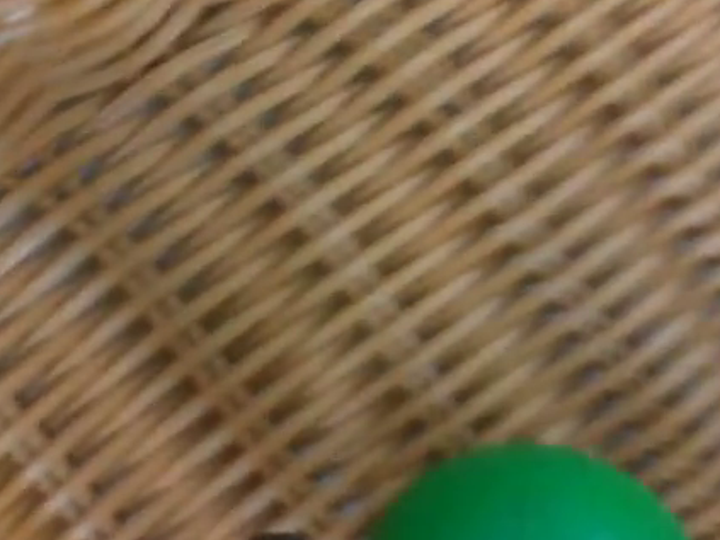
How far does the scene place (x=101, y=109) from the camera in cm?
14.1

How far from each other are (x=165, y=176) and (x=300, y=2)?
30 mm

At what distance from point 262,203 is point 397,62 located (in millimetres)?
28

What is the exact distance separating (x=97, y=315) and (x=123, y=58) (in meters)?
0.04

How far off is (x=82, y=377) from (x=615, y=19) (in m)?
0.09

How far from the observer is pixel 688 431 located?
0.522 feet

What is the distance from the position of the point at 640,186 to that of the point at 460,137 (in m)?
0.03

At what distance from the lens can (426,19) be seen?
0.486 ft

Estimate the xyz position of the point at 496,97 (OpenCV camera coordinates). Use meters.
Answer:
(0.019, -0.025, 0.152)

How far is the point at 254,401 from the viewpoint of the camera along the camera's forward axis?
14.7cm

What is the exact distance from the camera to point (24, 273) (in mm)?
142

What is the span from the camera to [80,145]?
141 mm

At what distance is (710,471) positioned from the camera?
0.16m

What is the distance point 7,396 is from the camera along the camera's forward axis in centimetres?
14.2

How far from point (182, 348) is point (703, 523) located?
0.08 meters

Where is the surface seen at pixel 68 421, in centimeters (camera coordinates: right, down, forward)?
(-4.0, 2.1, 14.3)

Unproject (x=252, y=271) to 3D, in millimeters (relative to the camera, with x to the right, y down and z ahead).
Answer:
(-15, 0, 147)

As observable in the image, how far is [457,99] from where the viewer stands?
15.1cm
